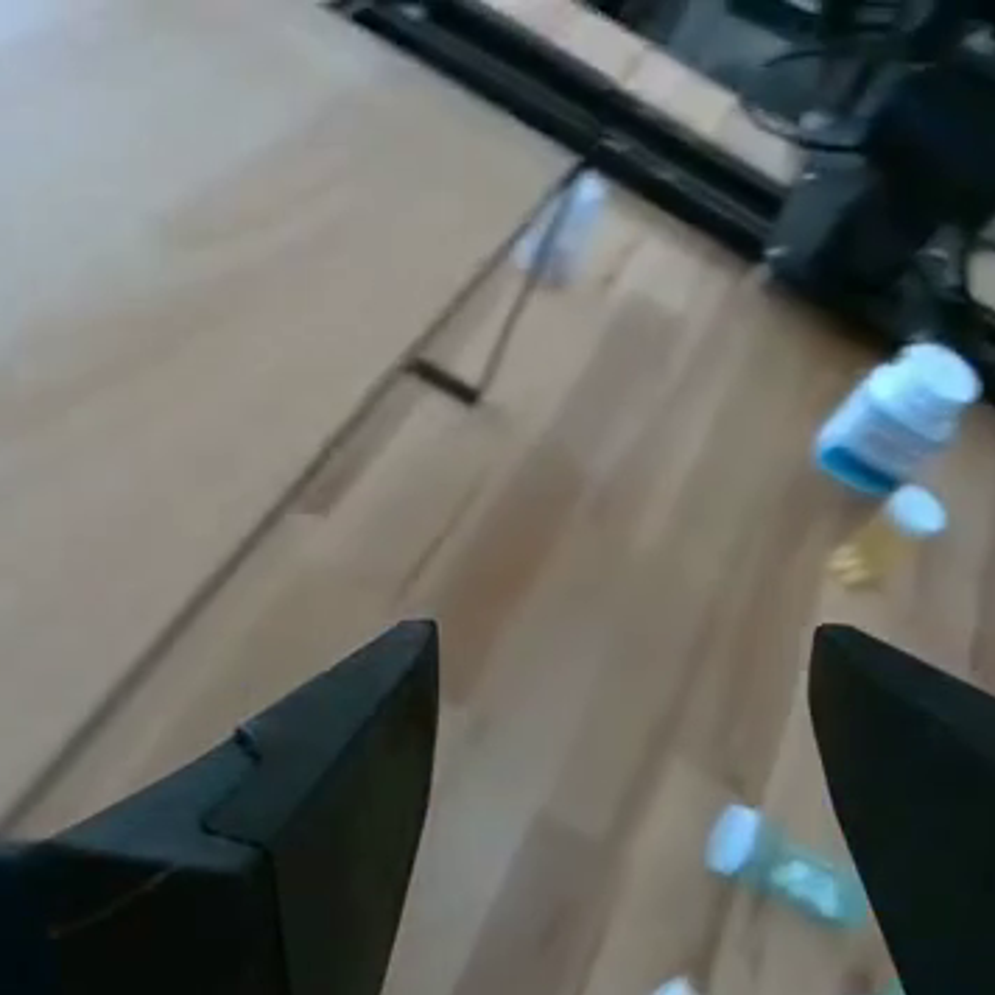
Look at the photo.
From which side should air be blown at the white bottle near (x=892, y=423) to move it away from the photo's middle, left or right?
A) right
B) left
B
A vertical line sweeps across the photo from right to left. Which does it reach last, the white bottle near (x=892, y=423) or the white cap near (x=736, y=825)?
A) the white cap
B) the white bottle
A
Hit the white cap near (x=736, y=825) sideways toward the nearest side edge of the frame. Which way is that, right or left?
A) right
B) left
A
